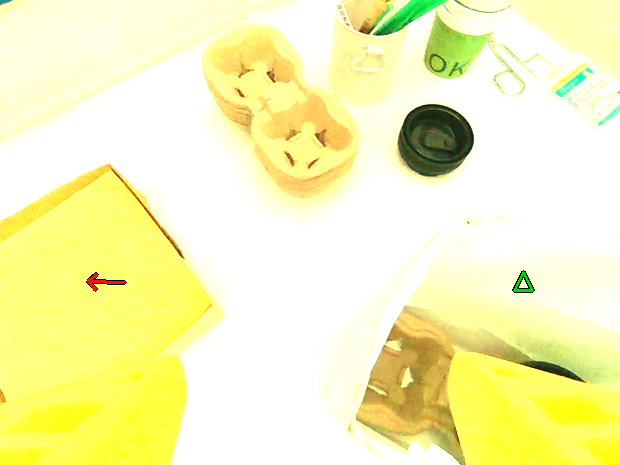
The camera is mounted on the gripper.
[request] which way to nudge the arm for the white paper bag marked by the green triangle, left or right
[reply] Right
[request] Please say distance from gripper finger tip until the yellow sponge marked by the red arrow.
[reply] Approximately 38.9 centimeters
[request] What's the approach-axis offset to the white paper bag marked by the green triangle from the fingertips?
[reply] Approximately 14.1 centimeters
